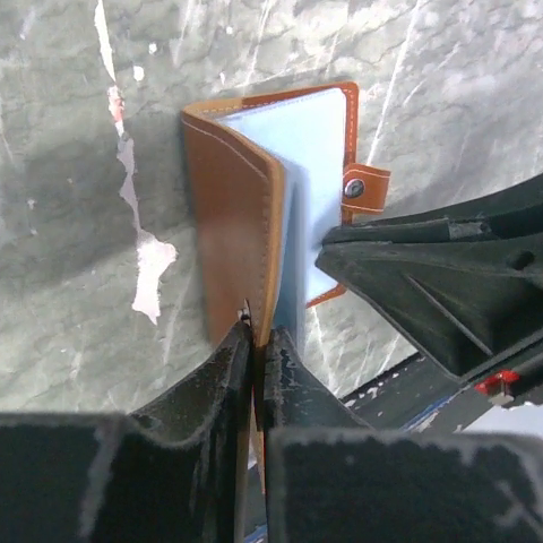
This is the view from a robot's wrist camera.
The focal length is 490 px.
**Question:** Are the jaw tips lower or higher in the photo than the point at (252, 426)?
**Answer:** higher

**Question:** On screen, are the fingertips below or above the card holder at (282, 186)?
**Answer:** below

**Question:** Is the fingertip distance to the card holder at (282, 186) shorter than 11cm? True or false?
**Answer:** true

